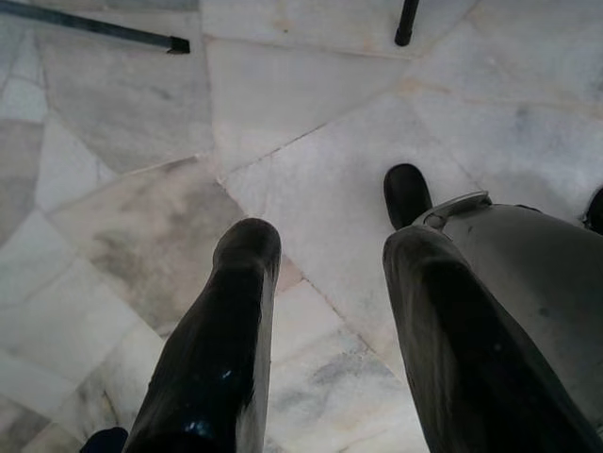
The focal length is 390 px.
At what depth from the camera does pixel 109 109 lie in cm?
68.1

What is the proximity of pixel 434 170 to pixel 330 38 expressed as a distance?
0.272 meters

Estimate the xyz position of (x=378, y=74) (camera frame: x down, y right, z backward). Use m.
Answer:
(-0.246, 0.114, -0.611)

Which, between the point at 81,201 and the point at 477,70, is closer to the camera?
the point at 477,70

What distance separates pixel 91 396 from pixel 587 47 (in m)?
1.119

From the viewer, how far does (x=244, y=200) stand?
67.6 cm

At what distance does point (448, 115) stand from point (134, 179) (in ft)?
1.830

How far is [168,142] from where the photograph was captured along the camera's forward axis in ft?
2.217

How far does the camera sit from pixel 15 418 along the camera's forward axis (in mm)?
876

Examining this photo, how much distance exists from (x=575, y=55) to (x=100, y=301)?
93.0 cm

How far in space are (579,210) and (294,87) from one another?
1.645 ft

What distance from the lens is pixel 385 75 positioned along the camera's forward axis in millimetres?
610

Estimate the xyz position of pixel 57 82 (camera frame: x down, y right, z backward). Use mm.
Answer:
(-264, -454, -687)

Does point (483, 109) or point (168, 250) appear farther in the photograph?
point (168, 250)

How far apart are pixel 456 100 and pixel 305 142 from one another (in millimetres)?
249

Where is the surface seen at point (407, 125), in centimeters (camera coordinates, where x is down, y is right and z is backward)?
(-16.7, 16.3, -62.0)

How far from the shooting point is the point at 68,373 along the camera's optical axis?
0.821 meters

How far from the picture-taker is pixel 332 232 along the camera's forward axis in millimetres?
665

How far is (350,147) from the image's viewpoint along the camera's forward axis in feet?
2.089

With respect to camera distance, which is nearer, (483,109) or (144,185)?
(483,109)

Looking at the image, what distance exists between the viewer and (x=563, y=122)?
591 millimetres
